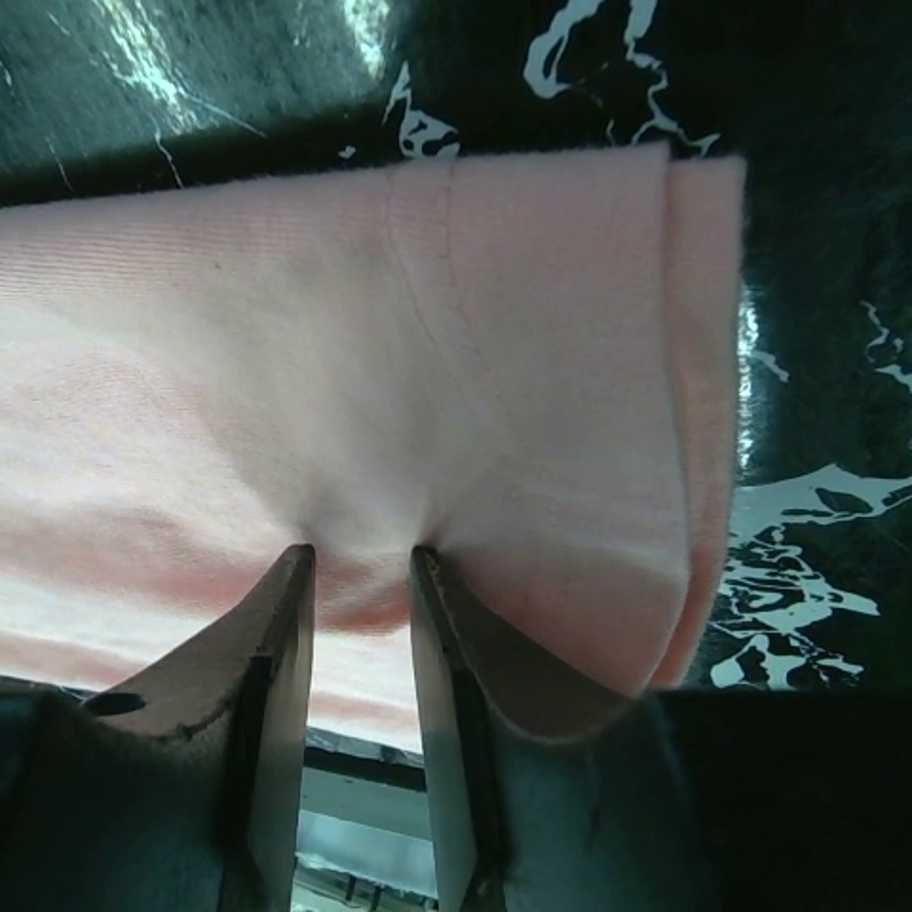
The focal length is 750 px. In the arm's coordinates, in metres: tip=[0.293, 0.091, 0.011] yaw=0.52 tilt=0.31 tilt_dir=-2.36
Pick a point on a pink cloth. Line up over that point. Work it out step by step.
Pink cloth: at (50, 426)
Spot straight below the gripper: (362, 553)
Offset right in the picture ≈ -0.061 m
Offset up in the picture ≈ 0.022 m
Picture right, in the arm's axes = (cos(yaw), sin(yaw)) = (cos(0.52), sin(0.52)) = (0.868, 0.497)
Picture up, in the arm's axes = (-sin(yaw), cos(yaw)) = (-0.497, 0.868)
Move = offset right × picture right + offset up × picture up = -0.061 × (0.868, 0.497) + 0.022 × (-0.497, 0.868) = (-0.064, -0.011) m
New position = tip + move = (0.293, 0.091) + (-0.064, -0.011) = (0.229, 0.080) m
Distance to move = √((-0.064)² + (-0.011)²) = 0.065 m
Lined up before moving (within 0.02 m)? 0.065 ≥ 0.02, so no
